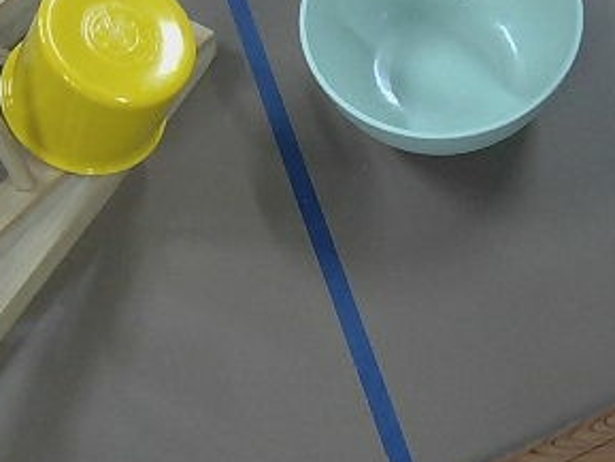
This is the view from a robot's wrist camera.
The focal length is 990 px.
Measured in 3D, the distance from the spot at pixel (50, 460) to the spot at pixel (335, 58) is 229 millimetres.
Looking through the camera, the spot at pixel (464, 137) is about 443 millimetres away.
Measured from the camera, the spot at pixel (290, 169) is 507 millimetres away.
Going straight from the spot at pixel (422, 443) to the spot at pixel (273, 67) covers 216 millimetres.
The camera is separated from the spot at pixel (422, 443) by 441 millimetres.
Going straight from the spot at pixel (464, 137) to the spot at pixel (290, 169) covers 102 millimetres.
